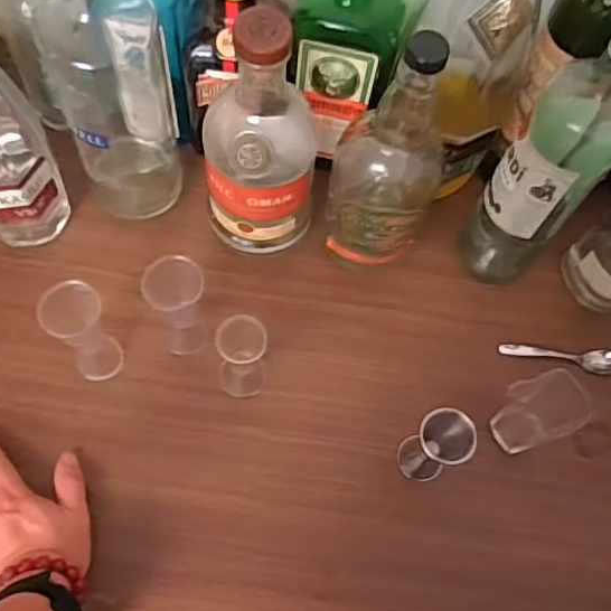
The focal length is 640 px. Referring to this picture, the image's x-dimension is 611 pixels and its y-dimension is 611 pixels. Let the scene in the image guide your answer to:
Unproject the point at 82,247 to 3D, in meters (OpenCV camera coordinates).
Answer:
(-0.214, -0.051, 0.613)

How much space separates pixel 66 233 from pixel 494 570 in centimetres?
49.4

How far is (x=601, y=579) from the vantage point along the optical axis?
51.6 cm

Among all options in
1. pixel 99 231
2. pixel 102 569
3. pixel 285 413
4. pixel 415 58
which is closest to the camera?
pixel 415 58

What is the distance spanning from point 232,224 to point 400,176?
0.16m

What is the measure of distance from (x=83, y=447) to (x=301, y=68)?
0.37m

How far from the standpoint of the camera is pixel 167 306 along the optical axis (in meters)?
0.49

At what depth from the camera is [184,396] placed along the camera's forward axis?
21.95 inches

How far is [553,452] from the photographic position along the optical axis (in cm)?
57.4

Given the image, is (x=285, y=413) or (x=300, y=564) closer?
(x=300, y=564)

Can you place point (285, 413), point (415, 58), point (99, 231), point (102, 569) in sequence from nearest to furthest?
point (415, 58)
point (102, 569)
point (285, 413)
point (99, 231)

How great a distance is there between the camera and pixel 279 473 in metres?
0.53

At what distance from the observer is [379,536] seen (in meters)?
0.52

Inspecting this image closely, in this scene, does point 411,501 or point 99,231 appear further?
point 99,231

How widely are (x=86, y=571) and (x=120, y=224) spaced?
321mm

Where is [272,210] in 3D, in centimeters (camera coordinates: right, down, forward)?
(-2.9, -7.7, 55.4)

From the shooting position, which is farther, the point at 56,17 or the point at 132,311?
the point at 132,311

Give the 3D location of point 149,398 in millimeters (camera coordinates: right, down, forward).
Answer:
(-139, 86, 554)

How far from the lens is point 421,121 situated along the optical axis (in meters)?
0.49

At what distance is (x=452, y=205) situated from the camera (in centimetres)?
65.7

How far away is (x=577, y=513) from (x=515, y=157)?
30.4cm

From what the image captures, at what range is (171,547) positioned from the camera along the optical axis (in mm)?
502

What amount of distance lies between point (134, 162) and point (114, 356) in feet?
0.64
